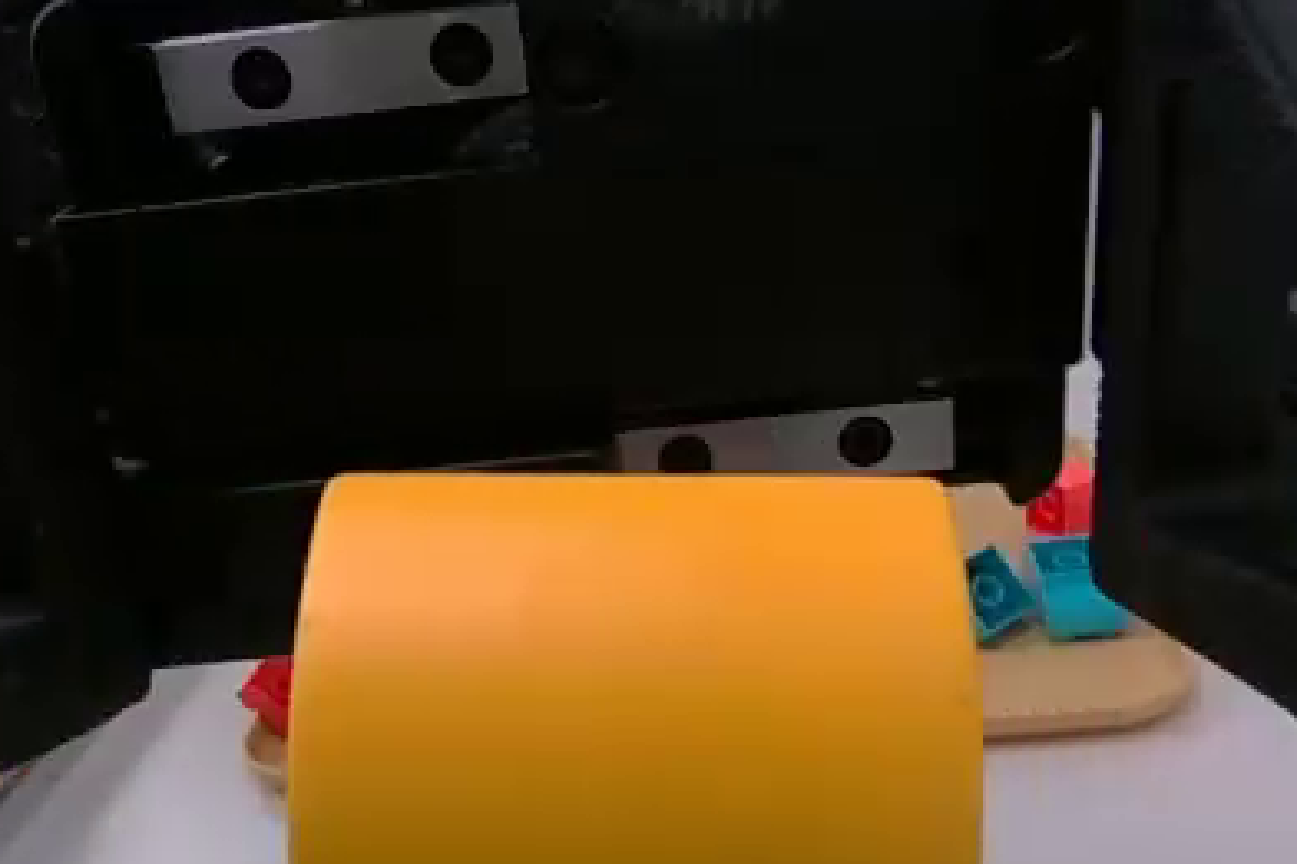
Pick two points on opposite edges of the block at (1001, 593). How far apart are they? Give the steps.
True size ≈ 3.6 cm
Endpoints: (994, 546), (1008, 634)
Size in the image = √((1008 − 994)² + (634 − 546)²) = 89 px
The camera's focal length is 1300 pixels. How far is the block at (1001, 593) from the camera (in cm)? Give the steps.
Depth = focal length × true size ÷ size in the image = 1300 × 3.6 ÷ 89 = 52.6 cm
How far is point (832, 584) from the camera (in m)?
0.073
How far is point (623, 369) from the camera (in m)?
0.127
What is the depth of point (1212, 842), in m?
0.406
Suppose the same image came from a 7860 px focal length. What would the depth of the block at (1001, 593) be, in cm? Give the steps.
Depth = focal length × true size ÷ size in the image = 7860 × 3.6 ÷ 89 = 317.9 cm
